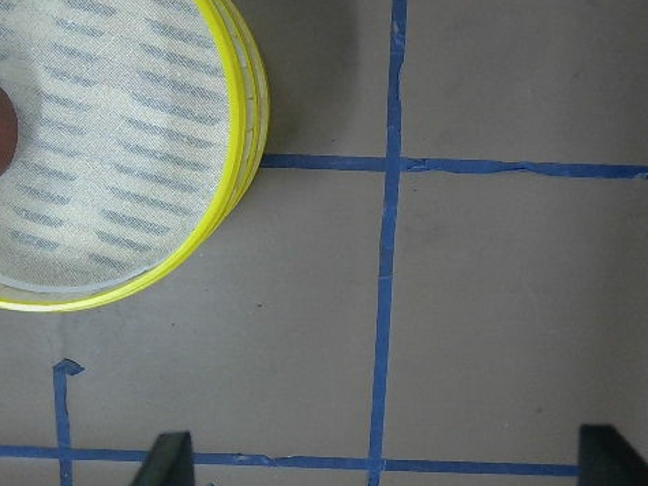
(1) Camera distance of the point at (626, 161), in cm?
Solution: Roughly 44 centimeters from the viewpoint.
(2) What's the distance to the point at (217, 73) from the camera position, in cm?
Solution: That's 34 centimeters.
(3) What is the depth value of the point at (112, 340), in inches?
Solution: Maybe 19 inches.
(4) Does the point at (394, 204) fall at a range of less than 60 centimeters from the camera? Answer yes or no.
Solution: Yes
